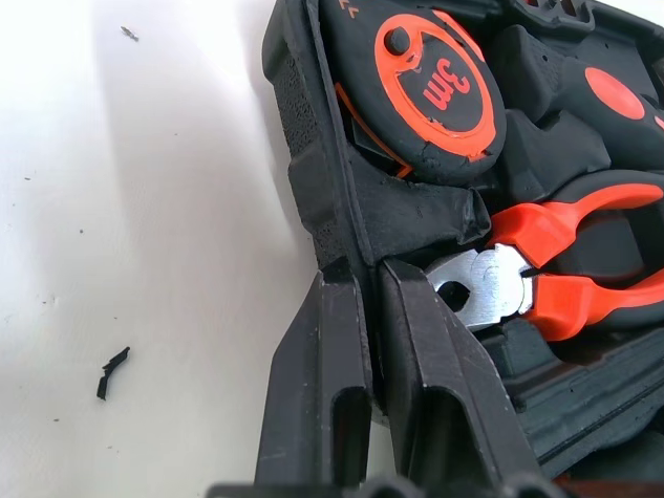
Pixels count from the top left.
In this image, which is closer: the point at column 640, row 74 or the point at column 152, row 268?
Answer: The point at column 152, row 268.
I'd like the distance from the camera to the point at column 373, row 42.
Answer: 99 mm.
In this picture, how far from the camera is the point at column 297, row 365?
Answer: 65 mm.
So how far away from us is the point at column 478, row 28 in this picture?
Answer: 142 mm.
